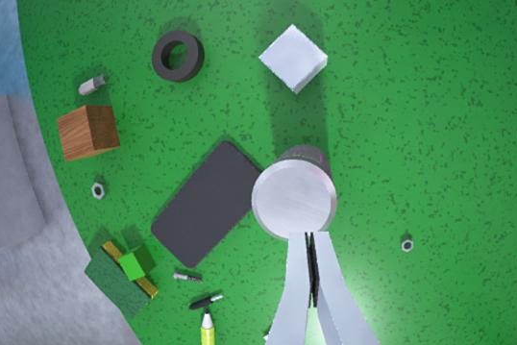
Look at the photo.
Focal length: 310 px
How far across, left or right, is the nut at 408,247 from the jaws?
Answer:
Right by 12.6 cm
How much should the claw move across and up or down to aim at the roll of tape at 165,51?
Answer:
Left by 13.6 cm, up by 7.0 cm
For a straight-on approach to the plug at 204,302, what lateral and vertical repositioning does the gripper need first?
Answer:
Left by 10.8 cm, down by 21.0 cm
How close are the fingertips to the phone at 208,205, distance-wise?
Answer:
About 22.4 cm
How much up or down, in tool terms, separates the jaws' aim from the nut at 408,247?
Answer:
Down by 12.9 cm
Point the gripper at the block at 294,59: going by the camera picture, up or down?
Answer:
Up
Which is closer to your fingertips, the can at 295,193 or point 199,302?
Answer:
The can at 295,193
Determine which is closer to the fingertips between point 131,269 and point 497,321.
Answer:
Point 131,269
